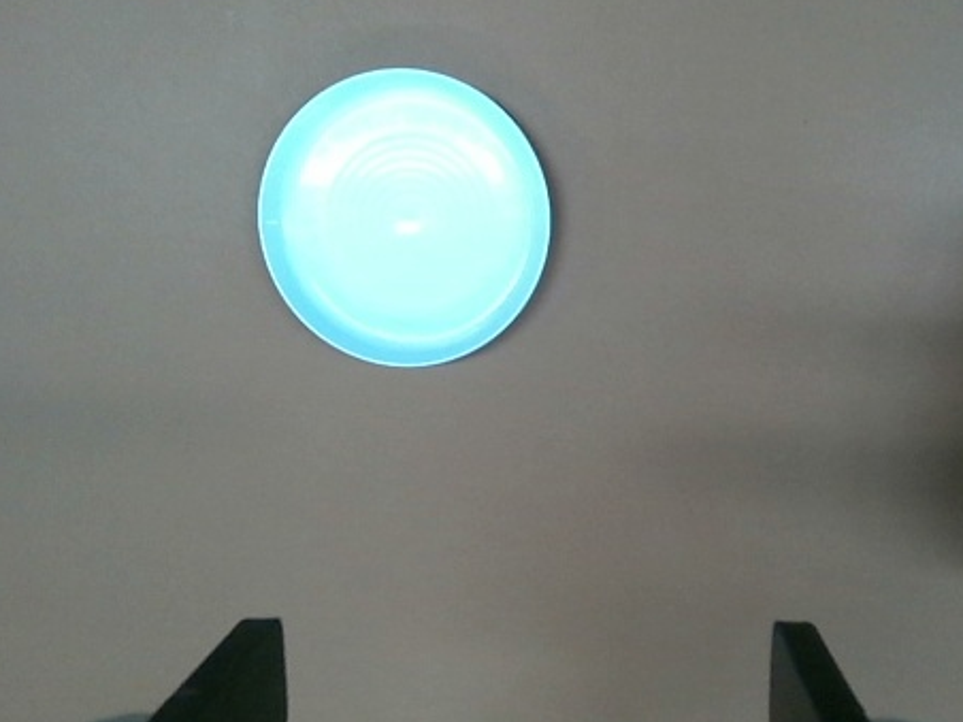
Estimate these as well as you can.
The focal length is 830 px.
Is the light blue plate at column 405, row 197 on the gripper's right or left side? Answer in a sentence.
Relative to my fingers, the light blue plate at column 405, row 197 is on my left.

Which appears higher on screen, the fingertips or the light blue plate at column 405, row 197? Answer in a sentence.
The light blue plate at column 405, row 197 is higher in the picture.

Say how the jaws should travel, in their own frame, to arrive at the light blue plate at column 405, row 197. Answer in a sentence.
The TCP reaches the light blue plate at column 405, row 197 after a tool-frame translation of 10.1cm to the left, 13.2cm up and 37.6cm forward.

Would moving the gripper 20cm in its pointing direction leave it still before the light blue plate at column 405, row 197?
yes

